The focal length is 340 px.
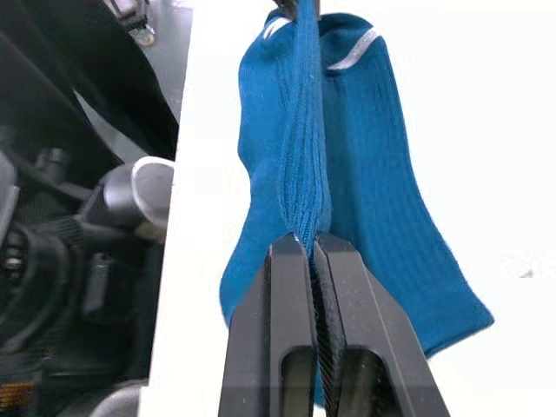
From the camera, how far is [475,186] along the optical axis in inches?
5.92

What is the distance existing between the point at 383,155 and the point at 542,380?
0.106 metres

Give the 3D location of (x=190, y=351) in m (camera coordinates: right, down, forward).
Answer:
(-0.040, 0.067, 0.158)

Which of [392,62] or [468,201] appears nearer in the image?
[468,201]

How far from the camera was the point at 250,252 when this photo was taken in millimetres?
146

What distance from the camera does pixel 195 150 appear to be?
212 millimetres

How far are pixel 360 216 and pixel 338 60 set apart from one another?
101 millimetres

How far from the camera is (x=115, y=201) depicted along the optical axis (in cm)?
33.1

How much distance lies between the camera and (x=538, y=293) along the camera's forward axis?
0.415 feet

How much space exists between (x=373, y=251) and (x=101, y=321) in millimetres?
215

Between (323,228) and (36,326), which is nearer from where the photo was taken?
(323,228)

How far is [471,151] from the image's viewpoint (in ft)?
0.518

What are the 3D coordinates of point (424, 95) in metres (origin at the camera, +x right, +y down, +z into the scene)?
(0.080, -0.061, 0.178)

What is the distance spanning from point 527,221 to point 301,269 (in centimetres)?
12.0

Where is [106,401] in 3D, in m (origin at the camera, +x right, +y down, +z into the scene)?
(-0.122, 0.139, 0.243)

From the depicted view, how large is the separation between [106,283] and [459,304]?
240mm

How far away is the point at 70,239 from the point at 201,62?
16.7cm

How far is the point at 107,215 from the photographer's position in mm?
330

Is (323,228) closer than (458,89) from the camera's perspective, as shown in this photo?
Yes

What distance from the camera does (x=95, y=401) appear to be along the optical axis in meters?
0.242

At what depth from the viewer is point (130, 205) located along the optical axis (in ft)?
1.078

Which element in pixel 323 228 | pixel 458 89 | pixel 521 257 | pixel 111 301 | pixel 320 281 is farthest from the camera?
pixel 111 301

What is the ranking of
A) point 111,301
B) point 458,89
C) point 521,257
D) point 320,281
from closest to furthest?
1. point 320,281
2. point 521,257
3. point 458,89
4. point 111,301
